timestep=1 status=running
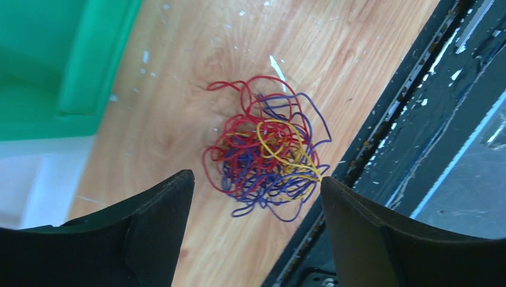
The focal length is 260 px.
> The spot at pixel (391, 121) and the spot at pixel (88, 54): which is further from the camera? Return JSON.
{"result": "spot at pixel (391, 121)"}
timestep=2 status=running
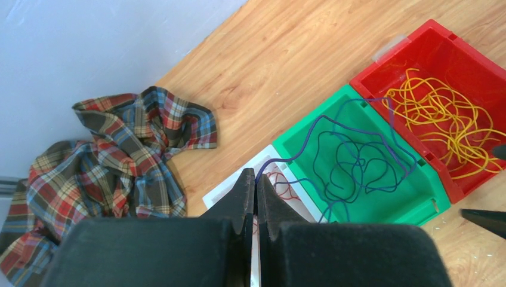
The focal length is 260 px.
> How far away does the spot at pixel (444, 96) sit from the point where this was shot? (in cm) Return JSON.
{"result_cm": 34.1}
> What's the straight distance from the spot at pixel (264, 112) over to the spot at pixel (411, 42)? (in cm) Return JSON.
{"result_cm": 22.6}
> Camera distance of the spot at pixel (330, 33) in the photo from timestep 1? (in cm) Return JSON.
{"result_cm": 22.1}
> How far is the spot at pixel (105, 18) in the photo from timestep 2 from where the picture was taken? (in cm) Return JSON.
{"result_cm": 39.1}
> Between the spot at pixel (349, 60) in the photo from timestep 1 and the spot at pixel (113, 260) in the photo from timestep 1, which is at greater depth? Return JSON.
{"result": "spot at pixel (349, 60) in the photo from timestep 1"}
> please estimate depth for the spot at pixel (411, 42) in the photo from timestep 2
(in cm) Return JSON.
{"result_cm": 30.2}
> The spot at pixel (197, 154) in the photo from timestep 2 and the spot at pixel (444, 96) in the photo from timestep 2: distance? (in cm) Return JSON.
{"result_cm": 38.6}
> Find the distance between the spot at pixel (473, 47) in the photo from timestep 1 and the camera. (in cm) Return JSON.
{"result_cm": 27.1}
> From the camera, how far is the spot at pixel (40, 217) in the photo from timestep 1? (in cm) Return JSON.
{"result_cm": 17.3}
